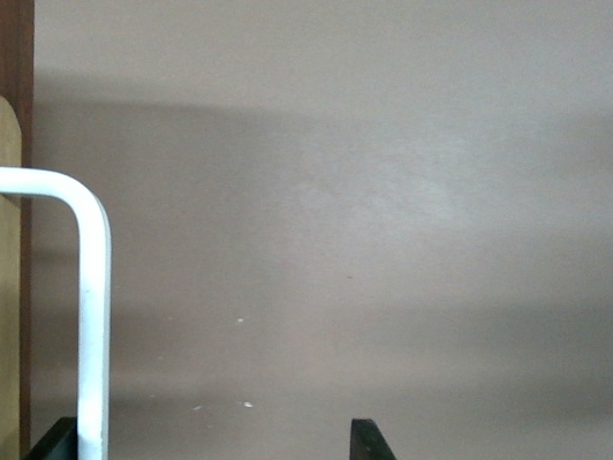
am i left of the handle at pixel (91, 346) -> No.
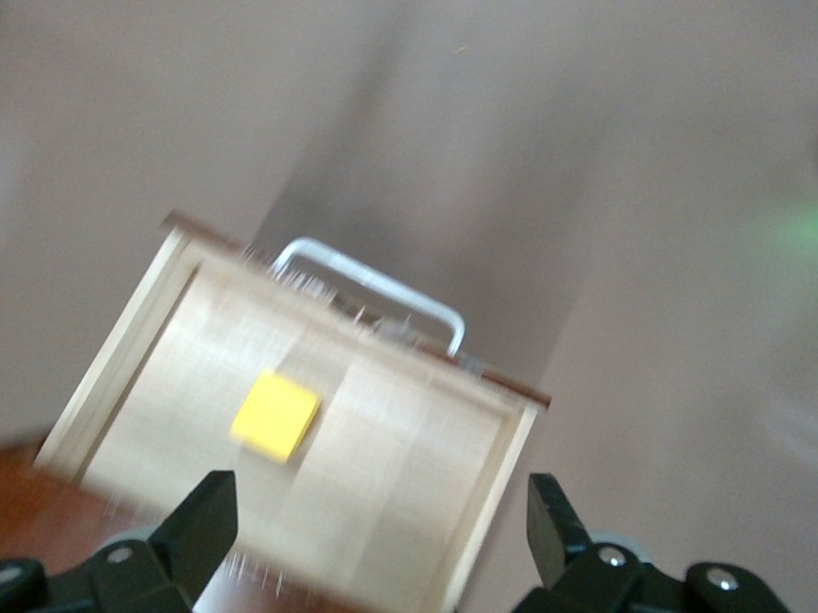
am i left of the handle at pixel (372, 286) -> No.
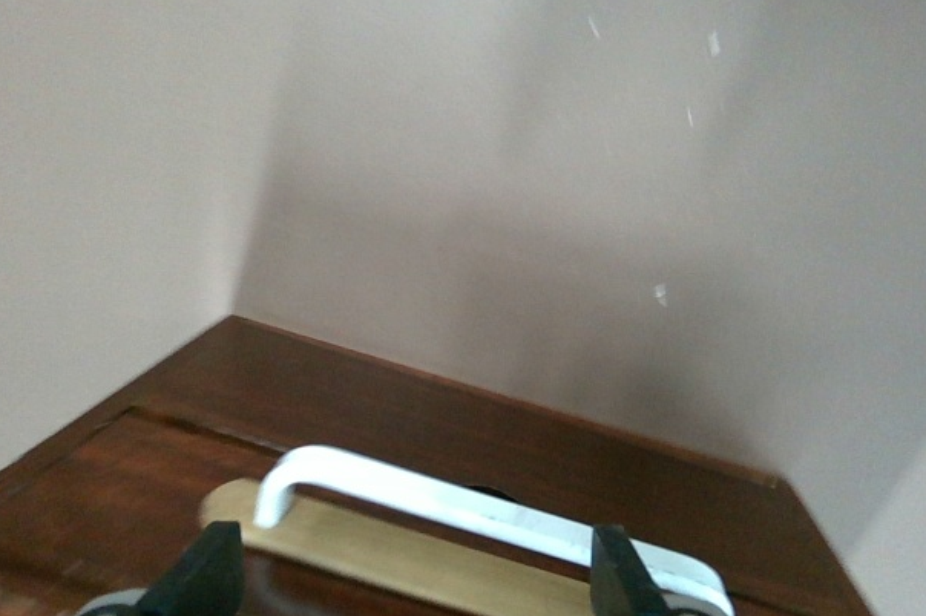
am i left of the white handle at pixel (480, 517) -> Yes.
